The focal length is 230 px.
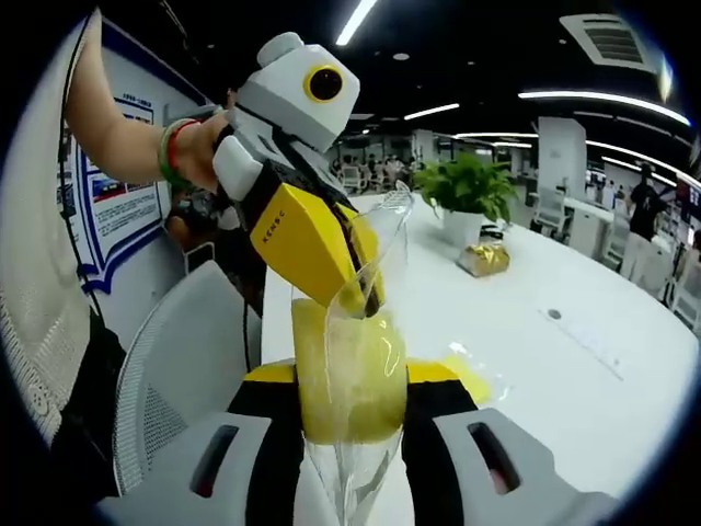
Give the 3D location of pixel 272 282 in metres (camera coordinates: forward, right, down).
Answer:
(0.615, -0.223, 0.062)

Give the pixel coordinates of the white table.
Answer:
[570, 373]

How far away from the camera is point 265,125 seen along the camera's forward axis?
0.12 metres

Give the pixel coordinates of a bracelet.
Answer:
(164, 148)

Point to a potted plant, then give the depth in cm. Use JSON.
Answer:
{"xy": [471, 186], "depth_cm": 63.5}

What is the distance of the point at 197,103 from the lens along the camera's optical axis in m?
2.31

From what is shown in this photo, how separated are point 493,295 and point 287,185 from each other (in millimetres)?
556

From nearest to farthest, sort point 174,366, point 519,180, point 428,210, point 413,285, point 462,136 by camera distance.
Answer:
point 174,366, point 413,285, point 428,210, point 519,180, point 462,136

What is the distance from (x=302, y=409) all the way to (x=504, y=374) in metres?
0.36

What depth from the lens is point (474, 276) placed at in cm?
57.0

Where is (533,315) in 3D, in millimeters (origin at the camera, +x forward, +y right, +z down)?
(388, 405, 123)

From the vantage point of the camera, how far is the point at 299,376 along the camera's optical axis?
78mm

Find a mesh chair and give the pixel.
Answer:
(175, 373)

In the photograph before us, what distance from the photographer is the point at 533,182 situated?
11.469 feet

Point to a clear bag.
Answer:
[348,373]

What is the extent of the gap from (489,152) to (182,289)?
5.74m

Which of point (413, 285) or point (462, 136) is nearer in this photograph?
point (413, 285)

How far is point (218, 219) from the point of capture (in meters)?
1.06

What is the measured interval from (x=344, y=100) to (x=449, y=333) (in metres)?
0.40

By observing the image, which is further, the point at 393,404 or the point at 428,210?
the point at 428,210

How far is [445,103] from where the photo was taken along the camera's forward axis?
158.25 inches

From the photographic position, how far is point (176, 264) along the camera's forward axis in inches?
67.66
